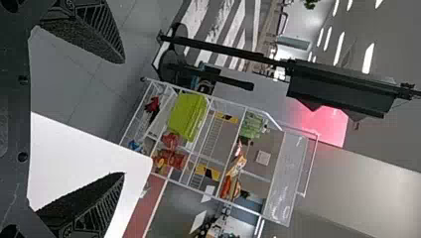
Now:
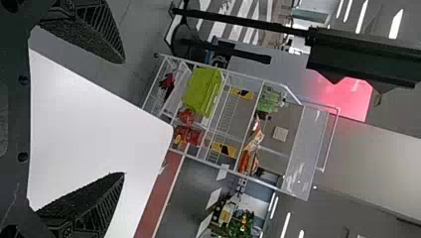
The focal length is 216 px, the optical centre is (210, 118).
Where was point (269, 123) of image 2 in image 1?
[251, 148]
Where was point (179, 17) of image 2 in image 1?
[167, 43]
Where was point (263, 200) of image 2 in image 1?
[249, 223]
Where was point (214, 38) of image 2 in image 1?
[201, 63]
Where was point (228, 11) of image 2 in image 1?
[215, 38]
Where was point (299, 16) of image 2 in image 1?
[283, 42]
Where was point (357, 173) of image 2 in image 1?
[337, 197]
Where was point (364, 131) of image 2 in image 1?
[343, 157]
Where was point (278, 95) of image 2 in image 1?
[260, 122]
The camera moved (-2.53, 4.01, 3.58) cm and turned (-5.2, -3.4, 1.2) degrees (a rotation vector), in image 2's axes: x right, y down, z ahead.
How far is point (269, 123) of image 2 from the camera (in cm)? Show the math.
Match in image 1: (251, 148)
Lens distortion: small
With the camera's turn undone = (251, 148) rotated by (5.2, 3.4, -1.2) degrees = (264, 127)
Shift in x = 264 − 269 = -5 px, too small to triangulate
Estimated depth ≈ 219.0 cm
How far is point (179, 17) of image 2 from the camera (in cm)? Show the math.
Match in image 1: (167, 43)
Lens distortion: small
With the camera's turn undone = (167, 43) rotated by (5.2, 3.4, -1.2) degrees = (177, 22)
Shift in y = 22 − 17 = 5 px, too small to triangulate
Estimated depth ≈ 191.8 cm
